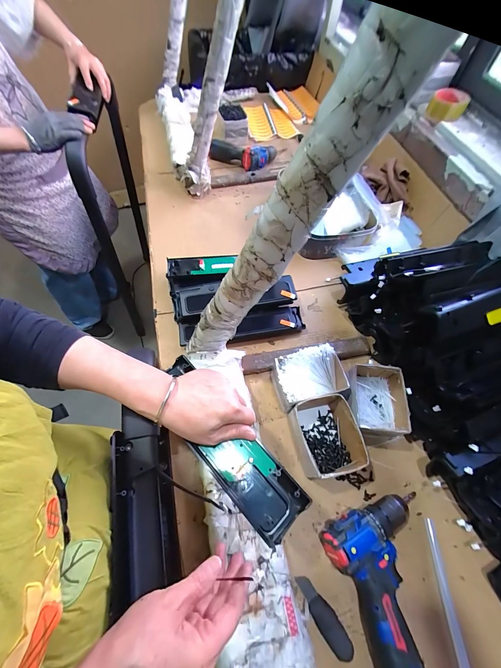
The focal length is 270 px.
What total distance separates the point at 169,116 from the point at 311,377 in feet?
3.647

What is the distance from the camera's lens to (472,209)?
631mm

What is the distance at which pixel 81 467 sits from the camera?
302 millimetres

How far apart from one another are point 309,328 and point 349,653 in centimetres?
51.3

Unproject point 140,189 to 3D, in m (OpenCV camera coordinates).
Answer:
(-0.731, -0.967, 1.807)

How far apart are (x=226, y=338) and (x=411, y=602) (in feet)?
1.618

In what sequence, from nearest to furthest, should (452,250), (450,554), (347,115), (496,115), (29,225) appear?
(347,115), (450,554), (452,250), (496,115), (29,225)

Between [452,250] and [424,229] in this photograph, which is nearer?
[452,250]

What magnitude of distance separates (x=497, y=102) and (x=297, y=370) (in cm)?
80.1

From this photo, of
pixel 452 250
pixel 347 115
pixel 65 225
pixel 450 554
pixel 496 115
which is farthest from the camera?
pixel 65 225

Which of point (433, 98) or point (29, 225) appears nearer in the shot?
point (433, 98)

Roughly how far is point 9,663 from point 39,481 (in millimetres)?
86

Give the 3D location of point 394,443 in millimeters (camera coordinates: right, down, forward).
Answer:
(270, 207, 508)

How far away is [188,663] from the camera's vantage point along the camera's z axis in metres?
0.201

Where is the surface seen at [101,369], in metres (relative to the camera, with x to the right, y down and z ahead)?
(-0.166, 0.039, 0.300)

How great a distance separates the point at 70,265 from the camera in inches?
42.60

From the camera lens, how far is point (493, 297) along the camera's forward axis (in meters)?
0.477

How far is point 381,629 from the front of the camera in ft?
1.160

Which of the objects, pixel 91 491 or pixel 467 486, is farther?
pixel 467 486

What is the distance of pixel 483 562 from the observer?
424 mm

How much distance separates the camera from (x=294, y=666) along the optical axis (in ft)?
1.092

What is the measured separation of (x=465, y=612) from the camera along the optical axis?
398 millimetres

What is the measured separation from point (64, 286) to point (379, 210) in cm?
129.9
